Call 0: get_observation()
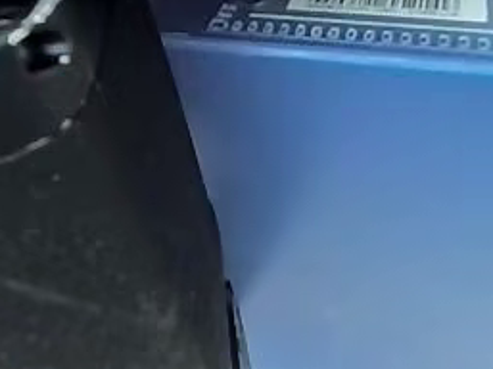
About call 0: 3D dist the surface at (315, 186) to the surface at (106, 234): 1.7 in
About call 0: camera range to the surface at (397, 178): 3.8 in
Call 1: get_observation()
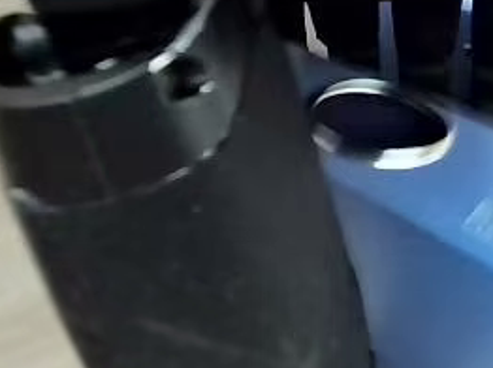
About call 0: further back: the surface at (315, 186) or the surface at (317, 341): The surface at (317, 341)
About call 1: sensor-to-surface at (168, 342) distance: 2.7 in
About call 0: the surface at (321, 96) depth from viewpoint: 3.4 in
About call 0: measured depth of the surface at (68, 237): 2.5 in
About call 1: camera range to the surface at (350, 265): 3.0 in
